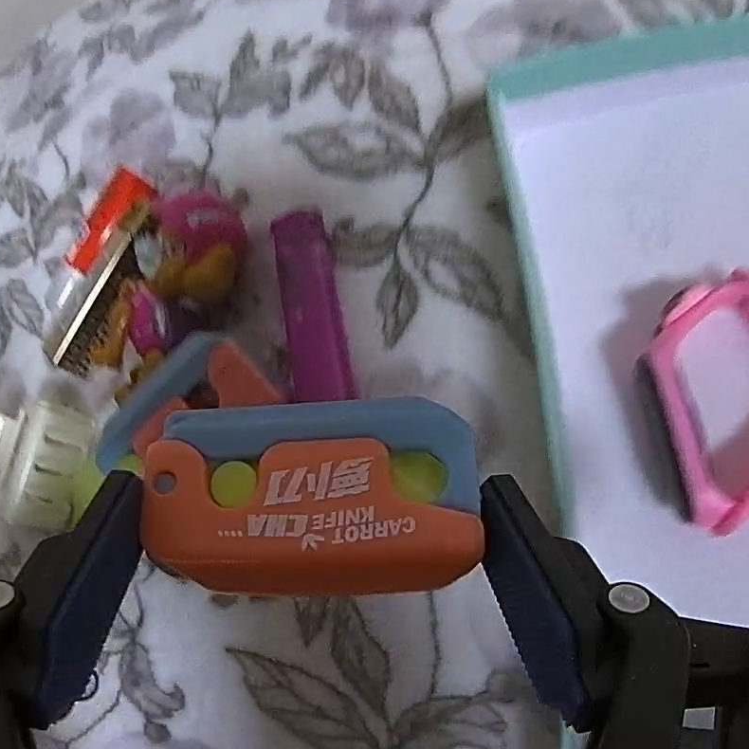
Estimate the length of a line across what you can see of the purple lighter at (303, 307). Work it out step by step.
Real span ≈ 2.0 cm
Endpoints: (280, 312), (339, 302)
Span in the image = √((339 − 280)² + (312 − 302)²) = 60 px
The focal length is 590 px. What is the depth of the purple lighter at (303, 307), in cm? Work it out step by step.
Depth = focal length × real span ÷ span in the image = 590 × 2.0 ÷ 60 = 19.7 cm
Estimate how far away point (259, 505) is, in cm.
10.7
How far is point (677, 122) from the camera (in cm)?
15.4
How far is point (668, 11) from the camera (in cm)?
16.7
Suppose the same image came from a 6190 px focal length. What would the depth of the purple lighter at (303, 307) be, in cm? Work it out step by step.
Depth = focal length × real span ÷ span in the image = 6190 × 2.0 ÷ 60 = 206.3 cm
